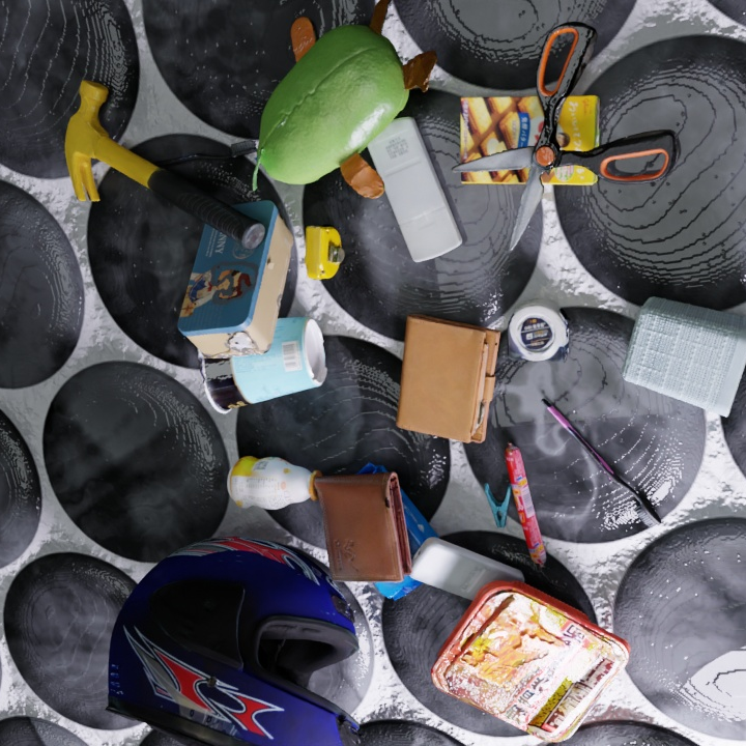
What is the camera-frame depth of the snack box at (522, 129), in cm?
96.8
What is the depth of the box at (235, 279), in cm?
102.9
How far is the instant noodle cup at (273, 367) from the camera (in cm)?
107.5
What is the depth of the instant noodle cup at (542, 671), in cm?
107.5
